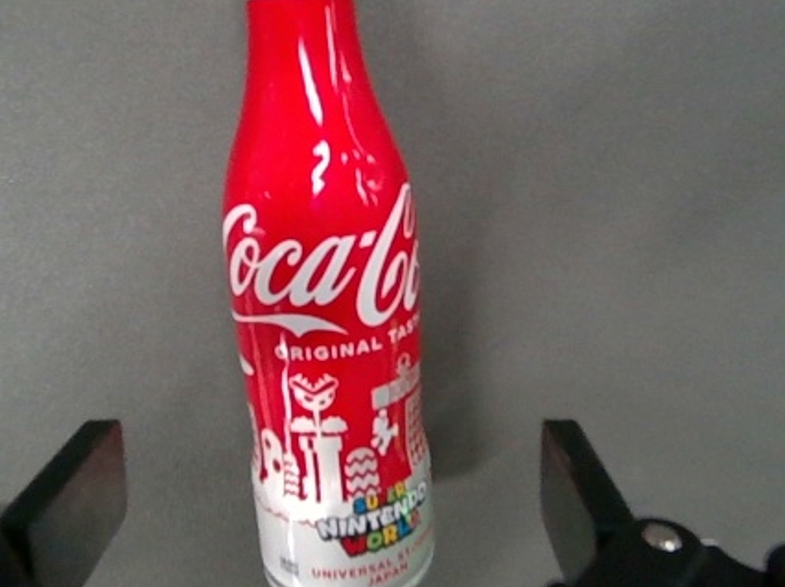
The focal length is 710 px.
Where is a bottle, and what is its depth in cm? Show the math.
Location: (317, 208)
Edge pixels: (227, 267), (418, 249)
Apparent span = sqrt((418 - 227)^2 + (267 - 249)^2) = 192 px
Actual span ≈ 4.9 cm
Depth = focal length * actual span / apparent span = 710 * 4.9 / 192 = 18.1 cm
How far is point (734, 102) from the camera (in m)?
0.22
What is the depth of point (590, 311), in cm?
22.8
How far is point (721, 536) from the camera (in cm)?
24.7
